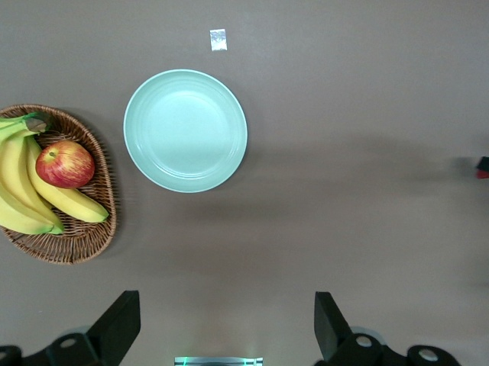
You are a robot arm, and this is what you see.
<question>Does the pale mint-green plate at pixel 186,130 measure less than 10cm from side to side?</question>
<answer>no</answer>
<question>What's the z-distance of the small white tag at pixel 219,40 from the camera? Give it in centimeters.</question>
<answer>45.7cm</answer>
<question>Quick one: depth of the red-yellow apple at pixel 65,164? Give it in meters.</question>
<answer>0.436m</answer>
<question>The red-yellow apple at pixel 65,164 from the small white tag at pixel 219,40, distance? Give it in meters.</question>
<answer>0.300m</answer>
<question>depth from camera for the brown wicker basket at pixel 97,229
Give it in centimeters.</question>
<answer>53.9cm</answer>
